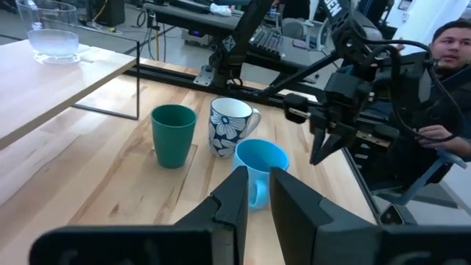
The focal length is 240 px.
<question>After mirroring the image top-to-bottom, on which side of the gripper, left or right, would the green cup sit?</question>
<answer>left</answer>
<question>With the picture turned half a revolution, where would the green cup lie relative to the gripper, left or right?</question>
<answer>right</answer>
